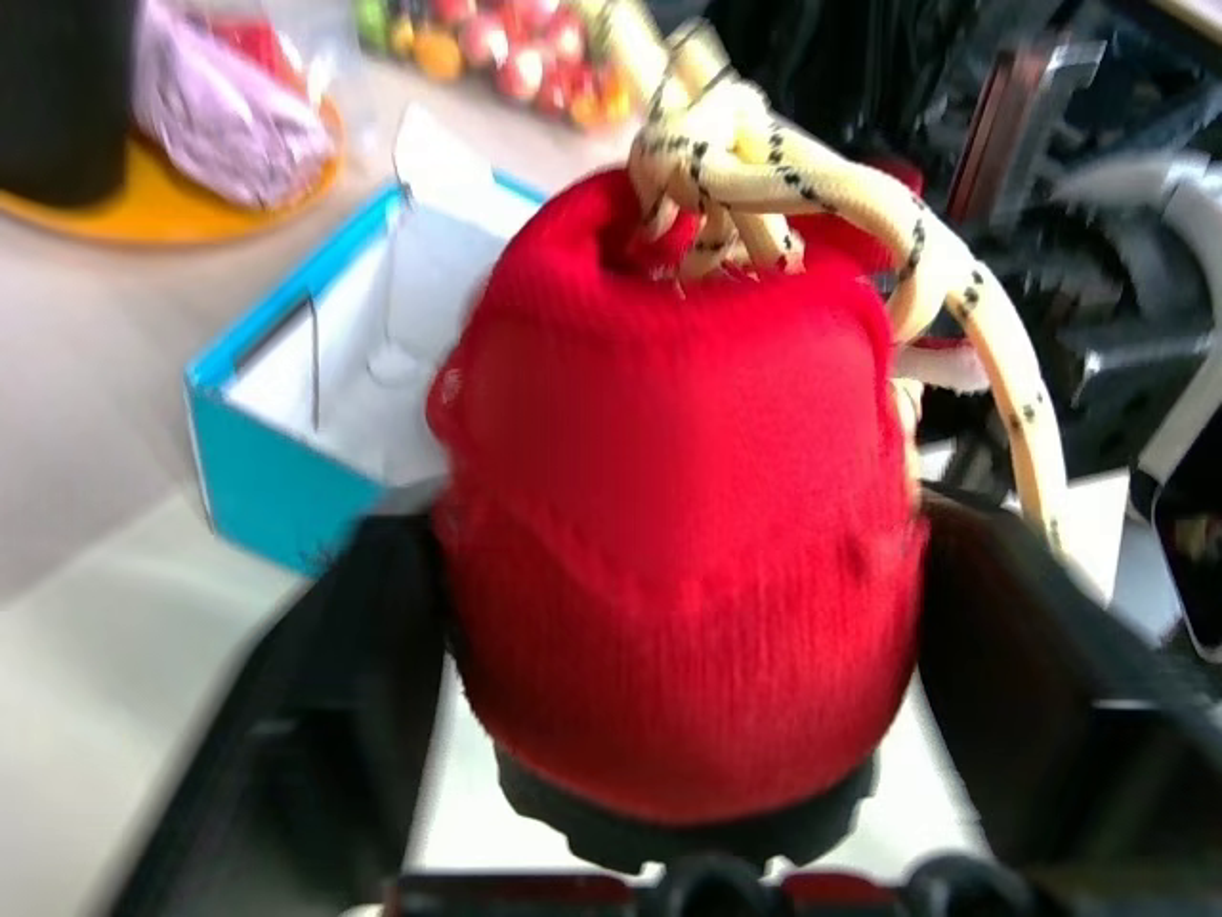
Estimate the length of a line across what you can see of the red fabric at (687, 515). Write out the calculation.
Actual size ~ 5.1 cm
Opposite edges: (435, 532), (911, 501)
Size in pixels = sqrt((911 - 435)**2 + (532 - 501)**2) = 477 px
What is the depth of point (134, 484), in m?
0.291
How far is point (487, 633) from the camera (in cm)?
7.9
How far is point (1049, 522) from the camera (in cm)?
8.8
